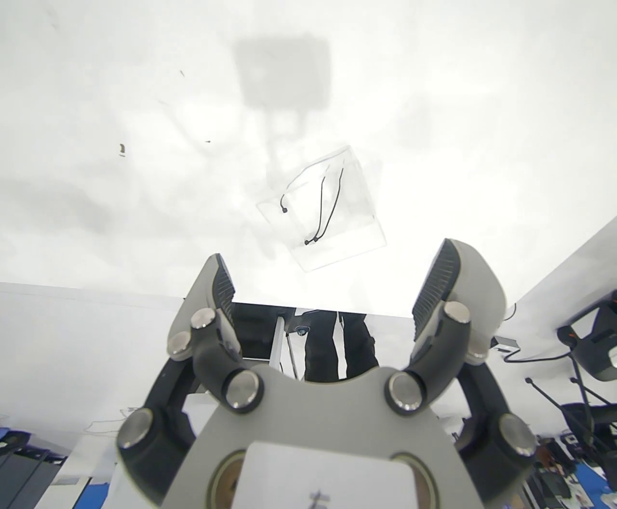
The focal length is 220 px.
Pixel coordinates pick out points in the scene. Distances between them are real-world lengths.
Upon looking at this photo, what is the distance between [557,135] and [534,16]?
9.8cm

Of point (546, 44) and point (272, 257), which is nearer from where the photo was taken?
point (546, 44)

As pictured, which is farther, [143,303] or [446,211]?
[143,303]

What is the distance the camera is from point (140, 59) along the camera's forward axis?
0.505ft

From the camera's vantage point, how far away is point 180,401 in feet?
0.232

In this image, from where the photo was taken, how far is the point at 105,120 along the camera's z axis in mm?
177

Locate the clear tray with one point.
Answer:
(355, 241)

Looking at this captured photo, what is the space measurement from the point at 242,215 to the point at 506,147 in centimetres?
26.5

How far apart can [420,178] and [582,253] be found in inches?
64.67

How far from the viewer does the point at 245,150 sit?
7.62 inches

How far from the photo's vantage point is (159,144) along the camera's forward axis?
7.45 inches

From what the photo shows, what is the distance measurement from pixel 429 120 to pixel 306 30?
0.114 metres

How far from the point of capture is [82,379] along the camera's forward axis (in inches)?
78.63

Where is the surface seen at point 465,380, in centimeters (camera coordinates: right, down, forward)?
(4.7, 4.8, 7.2)

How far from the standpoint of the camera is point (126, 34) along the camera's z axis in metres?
0.145

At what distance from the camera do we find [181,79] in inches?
6.37

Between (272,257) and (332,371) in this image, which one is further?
(332,371)

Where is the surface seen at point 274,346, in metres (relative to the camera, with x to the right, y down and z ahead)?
(-0.157, 0.321, 0.632)
